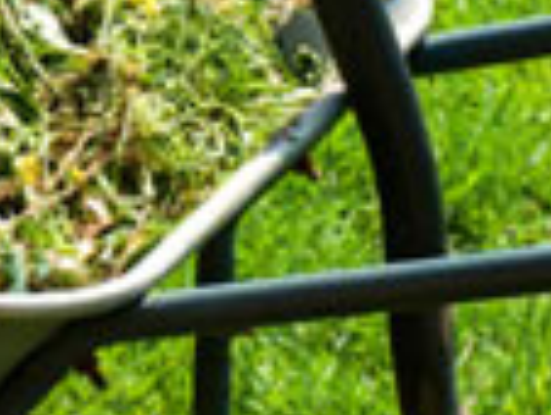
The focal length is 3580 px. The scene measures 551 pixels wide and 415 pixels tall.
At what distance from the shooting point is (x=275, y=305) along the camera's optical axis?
241 centimetres

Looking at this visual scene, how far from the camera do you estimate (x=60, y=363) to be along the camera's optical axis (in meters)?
2.46

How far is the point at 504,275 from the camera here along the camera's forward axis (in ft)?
7.65

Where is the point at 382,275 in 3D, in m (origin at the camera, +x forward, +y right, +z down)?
(2.38, 0.07, 0.04)

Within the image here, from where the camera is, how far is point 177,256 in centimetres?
242

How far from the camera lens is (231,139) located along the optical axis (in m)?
2.73

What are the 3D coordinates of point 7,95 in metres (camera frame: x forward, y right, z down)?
(2.69, -0.20, -0.08)

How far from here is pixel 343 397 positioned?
340cm

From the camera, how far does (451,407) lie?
281 cm

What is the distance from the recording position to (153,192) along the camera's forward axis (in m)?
2.68

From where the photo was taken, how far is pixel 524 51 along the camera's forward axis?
2757 millimetres

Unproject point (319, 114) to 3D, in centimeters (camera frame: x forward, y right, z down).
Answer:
(272, 3, -7)
